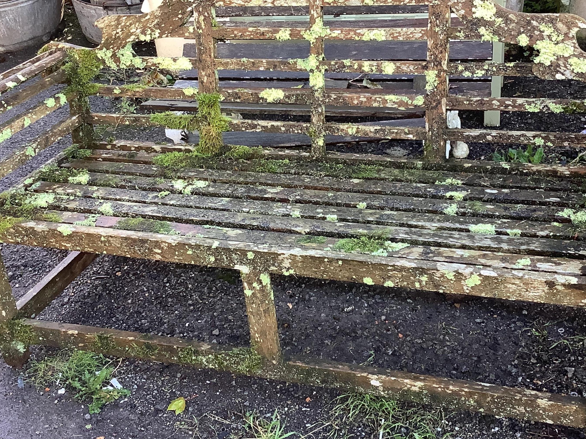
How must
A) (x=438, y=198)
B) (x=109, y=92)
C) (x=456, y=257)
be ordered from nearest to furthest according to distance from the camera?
1. (x=456, y=257)
2. (x=438, y=198)
3. (x=109, y=92)

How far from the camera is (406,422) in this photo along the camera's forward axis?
2.36m

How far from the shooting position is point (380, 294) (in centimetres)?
299

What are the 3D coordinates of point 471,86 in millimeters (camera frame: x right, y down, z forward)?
(989, -738, 3727)

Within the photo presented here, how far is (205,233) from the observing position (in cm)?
229

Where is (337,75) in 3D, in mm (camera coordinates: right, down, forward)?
(251, -809, 3778)

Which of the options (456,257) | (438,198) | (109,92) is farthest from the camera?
(109,92)

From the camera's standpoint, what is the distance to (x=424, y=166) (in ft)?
8.76

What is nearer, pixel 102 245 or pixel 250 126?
pixel 102 245

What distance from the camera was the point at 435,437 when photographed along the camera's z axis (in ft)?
7.54

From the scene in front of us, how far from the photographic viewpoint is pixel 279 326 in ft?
9.46

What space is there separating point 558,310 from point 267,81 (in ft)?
6.18

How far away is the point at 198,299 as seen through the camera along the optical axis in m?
3.07

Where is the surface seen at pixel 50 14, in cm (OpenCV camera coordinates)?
(-214, -181, 602)

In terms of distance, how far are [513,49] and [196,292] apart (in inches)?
133

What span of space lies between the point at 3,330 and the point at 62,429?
1.60ft

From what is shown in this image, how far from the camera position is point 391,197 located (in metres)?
2.47

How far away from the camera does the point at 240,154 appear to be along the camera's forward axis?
2879mm

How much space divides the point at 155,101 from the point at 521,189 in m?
2.47

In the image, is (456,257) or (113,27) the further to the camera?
(113,27)

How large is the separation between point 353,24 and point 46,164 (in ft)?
5.74

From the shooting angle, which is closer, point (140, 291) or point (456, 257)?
point (456, 257)

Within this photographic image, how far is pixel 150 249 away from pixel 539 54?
1507 mm
